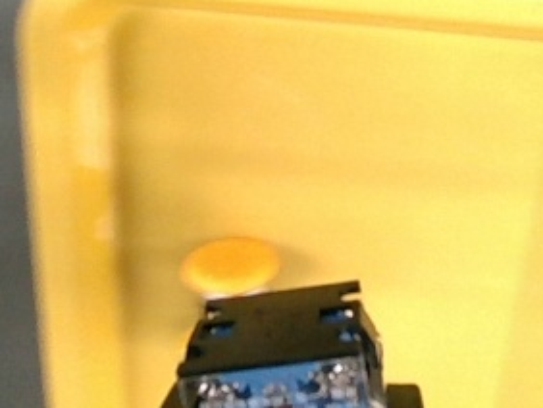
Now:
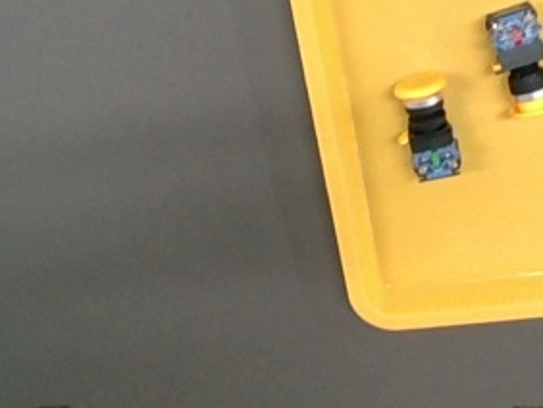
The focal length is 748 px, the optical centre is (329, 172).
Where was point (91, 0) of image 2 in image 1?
out of view
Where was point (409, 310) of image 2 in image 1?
out of view
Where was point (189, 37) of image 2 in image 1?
out of view
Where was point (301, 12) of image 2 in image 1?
[38, 105]
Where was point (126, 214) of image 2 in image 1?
out of view
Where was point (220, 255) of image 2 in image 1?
out of view
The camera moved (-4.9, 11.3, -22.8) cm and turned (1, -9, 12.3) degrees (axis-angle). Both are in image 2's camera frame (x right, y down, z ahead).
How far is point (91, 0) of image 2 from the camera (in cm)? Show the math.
Same point in image 1: out of view, so can't triangulate
Estimated depth ≈ 58.4 cm
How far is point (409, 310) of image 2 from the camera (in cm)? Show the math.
Same point in image 1: out of view, so can't triangulate
Estimated depth ≈ 62.5 cm
